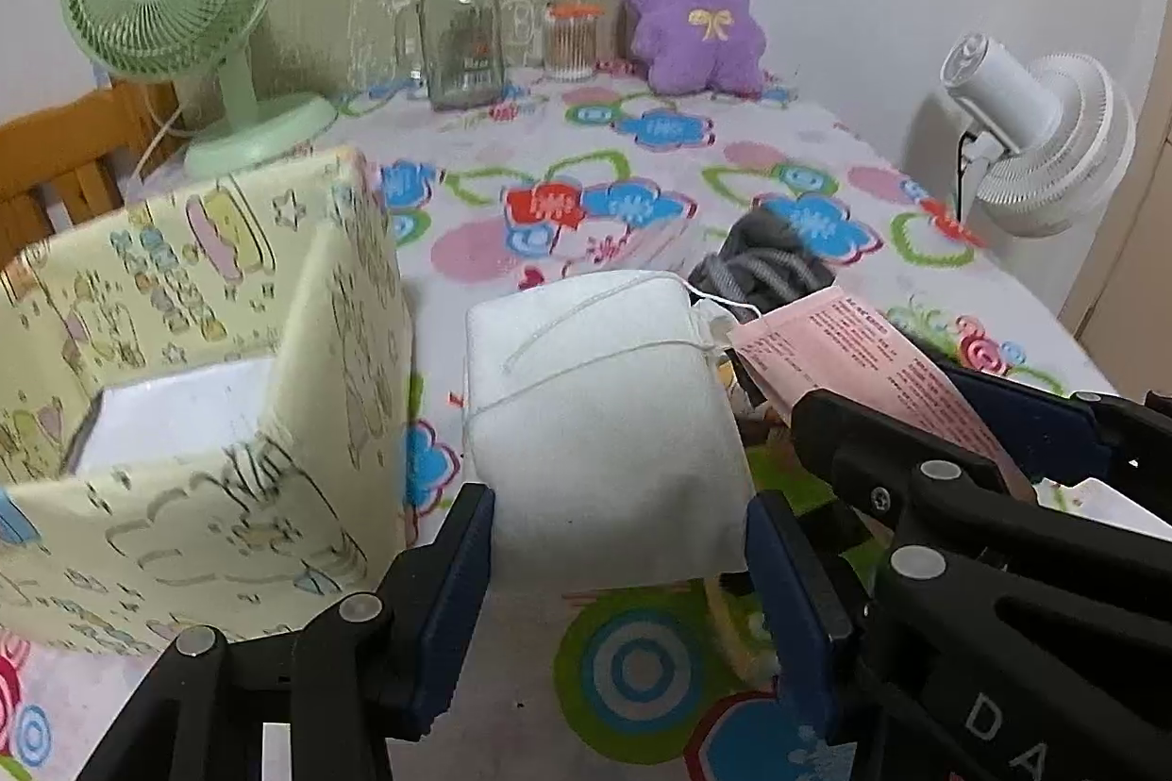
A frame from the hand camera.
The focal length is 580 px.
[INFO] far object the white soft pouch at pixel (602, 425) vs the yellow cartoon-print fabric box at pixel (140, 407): The yellow cartoon-print fabric box
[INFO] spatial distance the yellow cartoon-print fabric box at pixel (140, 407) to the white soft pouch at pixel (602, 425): 24.2 centimeters
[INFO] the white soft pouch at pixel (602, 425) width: 6.2 centimeters
